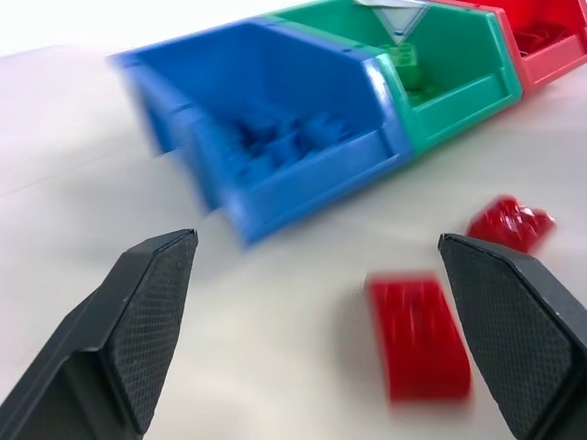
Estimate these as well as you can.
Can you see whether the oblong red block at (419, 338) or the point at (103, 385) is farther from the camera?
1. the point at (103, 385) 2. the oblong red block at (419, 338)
2.
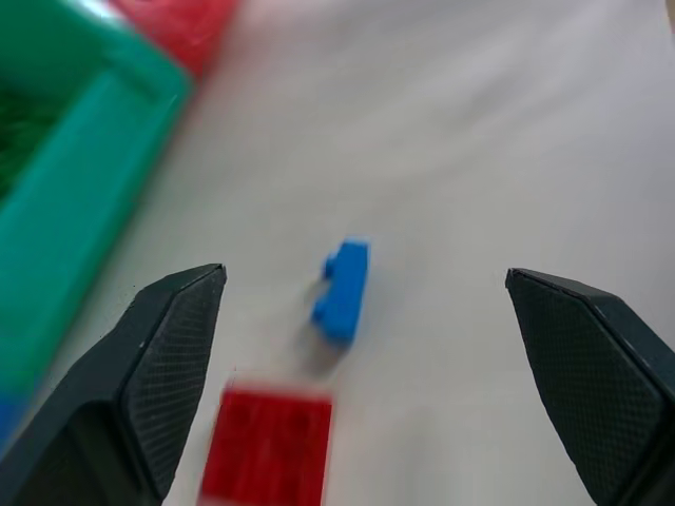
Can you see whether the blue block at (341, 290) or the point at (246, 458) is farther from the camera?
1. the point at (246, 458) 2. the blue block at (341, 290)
2.
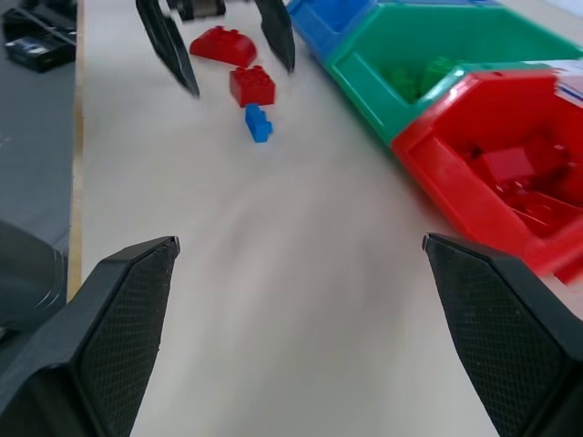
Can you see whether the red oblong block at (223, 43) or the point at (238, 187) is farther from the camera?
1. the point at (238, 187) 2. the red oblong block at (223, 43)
2.
